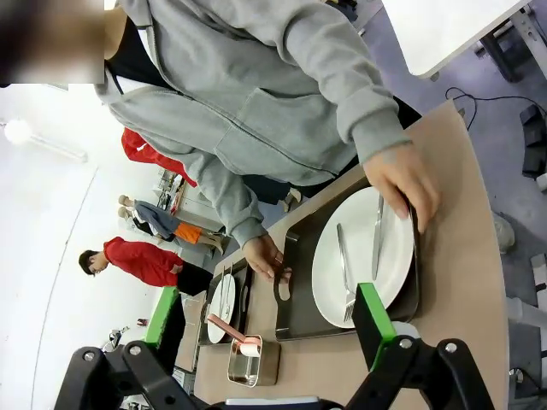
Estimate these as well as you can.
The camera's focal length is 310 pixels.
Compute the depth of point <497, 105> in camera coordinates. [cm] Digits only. 113.6
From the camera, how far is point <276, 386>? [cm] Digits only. 63.1
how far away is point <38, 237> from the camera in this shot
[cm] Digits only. 365.7
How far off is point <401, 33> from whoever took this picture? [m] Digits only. 0.675
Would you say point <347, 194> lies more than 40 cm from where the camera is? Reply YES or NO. YES.
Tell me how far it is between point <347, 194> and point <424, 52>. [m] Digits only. 0.378
